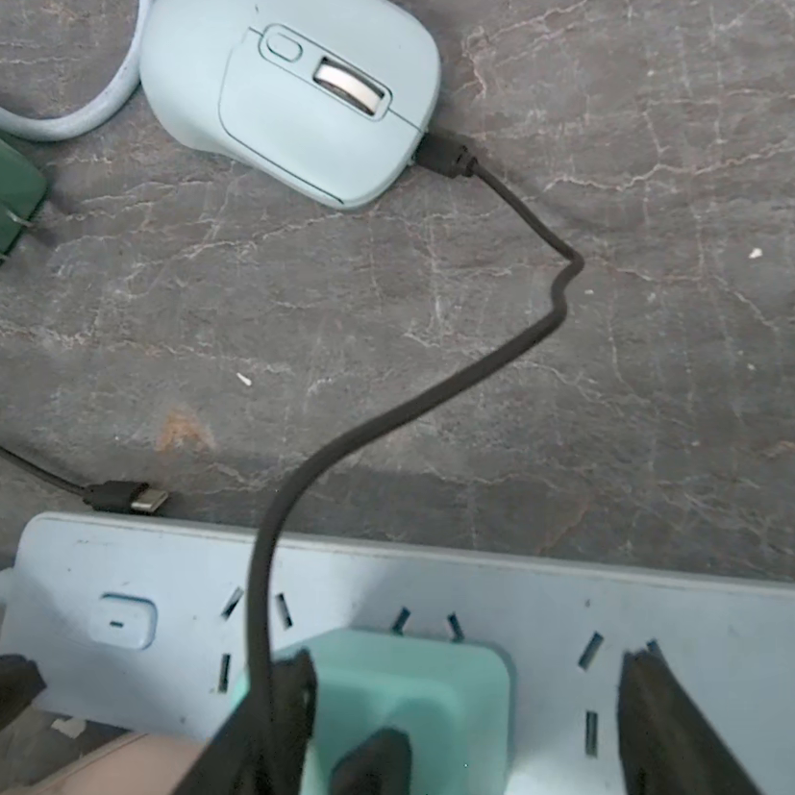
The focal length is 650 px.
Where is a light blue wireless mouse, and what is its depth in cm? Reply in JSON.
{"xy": [290, 75], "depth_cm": 17.8}
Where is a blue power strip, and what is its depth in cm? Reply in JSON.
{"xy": [757, 644], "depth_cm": 12.7}
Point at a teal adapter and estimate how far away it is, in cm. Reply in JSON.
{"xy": [460, 723], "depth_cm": 9.7}
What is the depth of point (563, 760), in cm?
13.0
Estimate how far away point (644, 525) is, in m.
0.162
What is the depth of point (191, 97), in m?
0.187
